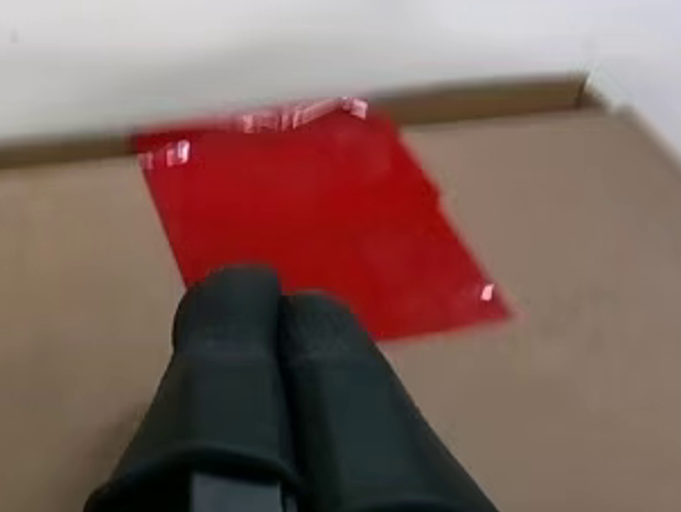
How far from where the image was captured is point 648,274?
0.470ft

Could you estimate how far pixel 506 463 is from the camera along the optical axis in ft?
0.365

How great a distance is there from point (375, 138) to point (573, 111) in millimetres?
51

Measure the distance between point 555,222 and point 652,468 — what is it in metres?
0.046

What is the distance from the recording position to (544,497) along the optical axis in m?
0.108

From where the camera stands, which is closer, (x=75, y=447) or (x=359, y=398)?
(x=359, y=398)

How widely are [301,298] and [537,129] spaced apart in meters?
0.087

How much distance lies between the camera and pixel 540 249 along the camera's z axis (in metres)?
0.143

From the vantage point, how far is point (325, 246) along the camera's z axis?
13.4 cm

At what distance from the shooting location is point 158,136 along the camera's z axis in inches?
5.77

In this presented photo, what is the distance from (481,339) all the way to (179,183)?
51 mm

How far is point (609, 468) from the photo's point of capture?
0.373ft

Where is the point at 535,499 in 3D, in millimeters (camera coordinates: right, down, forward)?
(23, 29, 108)

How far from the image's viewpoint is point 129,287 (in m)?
0.119

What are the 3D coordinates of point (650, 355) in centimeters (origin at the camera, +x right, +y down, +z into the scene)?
(4.3, 1.4, 13.0)

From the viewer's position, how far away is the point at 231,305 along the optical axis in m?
0.091

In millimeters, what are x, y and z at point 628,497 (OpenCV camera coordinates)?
(34, 29, 111)

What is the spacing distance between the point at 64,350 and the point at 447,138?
8.1cm

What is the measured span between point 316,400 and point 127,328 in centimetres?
4.7
